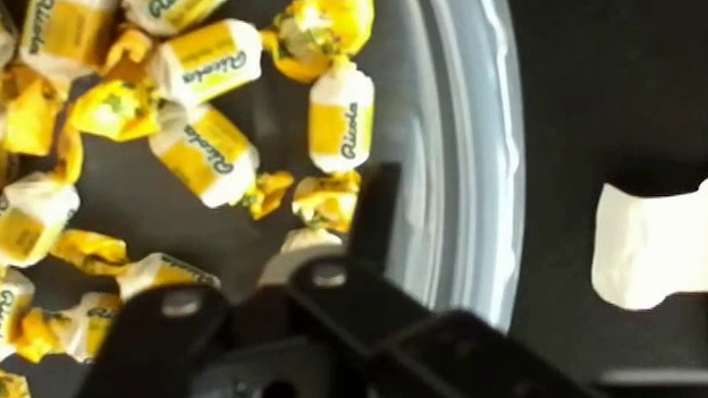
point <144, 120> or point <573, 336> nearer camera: Point <144, 120>.
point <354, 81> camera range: 7.5 inches.
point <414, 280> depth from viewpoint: 8.5 inches.
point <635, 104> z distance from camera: 7.8 inches.
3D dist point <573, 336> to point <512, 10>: 3.7 inches.
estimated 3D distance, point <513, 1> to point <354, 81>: 1.6 inches.
